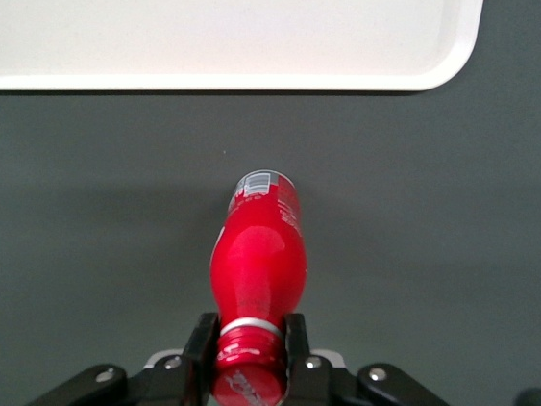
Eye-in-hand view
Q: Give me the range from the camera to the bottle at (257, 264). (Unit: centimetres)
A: It's 16.8 cm away.
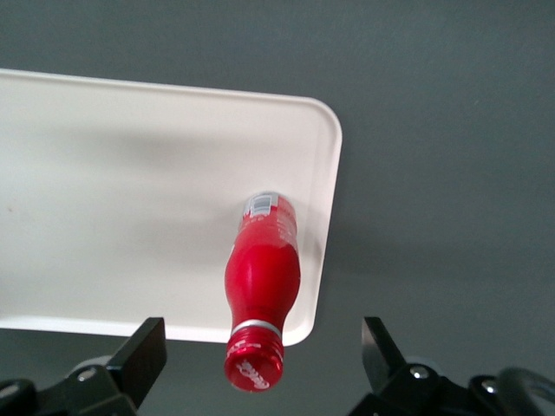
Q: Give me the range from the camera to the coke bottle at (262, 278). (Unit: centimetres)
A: It's 18.8 cm away.
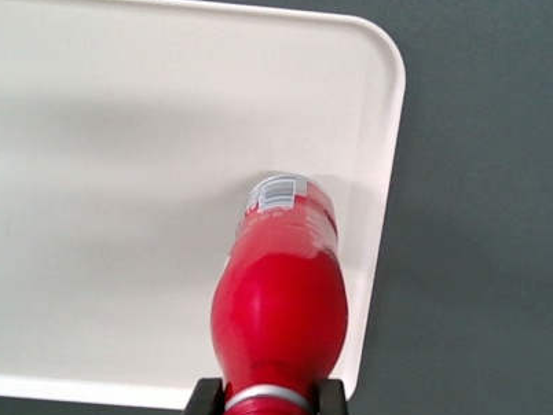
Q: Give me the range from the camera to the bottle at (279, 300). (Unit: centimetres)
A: It's 17.5 cm away.
